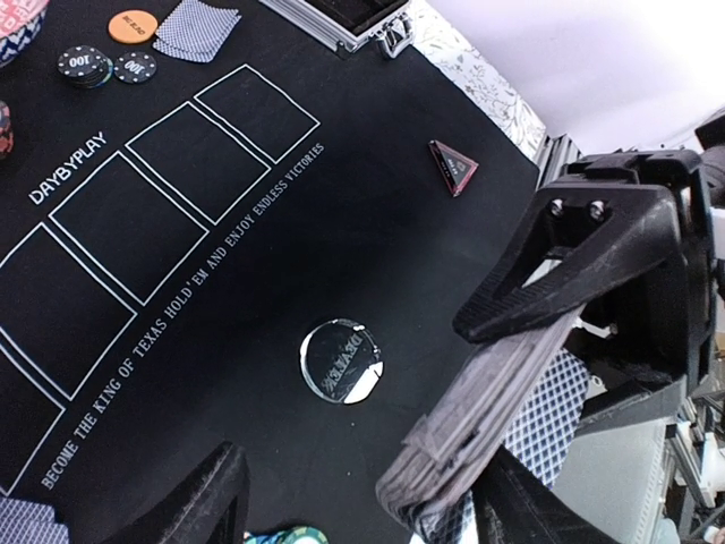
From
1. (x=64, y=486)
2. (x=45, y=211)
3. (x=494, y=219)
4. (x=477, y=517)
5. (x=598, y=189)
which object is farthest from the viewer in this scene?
(x=494, y=219)

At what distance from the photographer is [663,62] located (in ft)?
1.485

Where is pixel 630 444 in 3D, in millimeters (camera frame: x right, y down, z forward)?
(410, 268, 443)

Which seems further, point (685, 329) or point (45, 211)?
point (45, 211)

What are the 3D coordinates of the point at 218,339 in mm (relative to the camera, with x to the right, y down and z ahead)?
(-91, 46, 235)

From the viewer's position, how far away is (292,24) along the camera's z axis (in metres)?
0.373

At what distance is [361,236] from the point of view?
0.320 meters

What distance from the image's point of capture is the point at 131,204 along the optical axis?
0.233m

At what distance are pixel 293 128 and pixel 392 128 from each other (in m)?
0.115

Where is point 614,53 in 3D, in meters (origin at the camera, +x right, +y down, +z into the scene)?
(0.440, -0.368, 0.496)

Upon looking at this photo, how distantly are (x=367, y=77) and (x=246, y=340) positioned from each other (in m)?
0.315

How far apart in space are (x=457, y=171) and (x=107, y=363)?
371 millimetres

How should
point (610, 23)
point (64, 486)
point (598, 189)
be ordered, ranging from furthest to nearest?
point (610, 23), point (64, 486), point (598, 189)

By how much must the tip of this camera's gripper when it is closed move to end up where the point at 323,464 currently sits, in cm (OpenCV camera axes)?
(-2.5, 8.2, 14.6)

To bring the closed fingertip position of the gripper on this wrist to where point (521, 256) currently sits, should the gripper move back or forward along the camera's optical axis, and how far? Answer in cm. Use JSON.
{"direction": "forward", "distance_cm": 3.4}

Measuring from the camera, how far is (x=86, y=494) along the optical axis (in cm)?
15.9

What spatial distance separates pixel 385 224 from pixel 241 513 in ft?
0.909

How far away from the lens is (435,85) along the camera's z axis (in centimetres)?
46.3

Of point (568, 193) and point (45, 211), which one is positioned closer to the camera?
point (568, 193)

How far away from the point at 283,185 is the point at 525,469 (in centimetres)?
26.9

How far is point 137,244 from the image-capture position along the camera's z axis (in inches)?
8.95

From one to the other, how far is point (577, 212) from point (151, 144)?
0.278 m

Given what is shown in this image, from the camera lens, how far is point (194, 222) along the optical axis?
25.3 cm

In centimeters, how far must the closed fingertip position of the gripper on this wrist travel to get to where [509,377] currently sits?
4.5

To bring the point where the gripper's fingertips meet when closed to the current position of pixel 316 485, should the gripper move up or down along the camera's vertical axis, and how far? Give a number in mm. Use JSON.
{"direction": "down", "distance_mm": 95}

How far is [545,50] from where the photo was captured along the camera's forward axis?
56.0 cm

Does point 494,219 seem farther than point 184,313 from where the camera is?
Yes
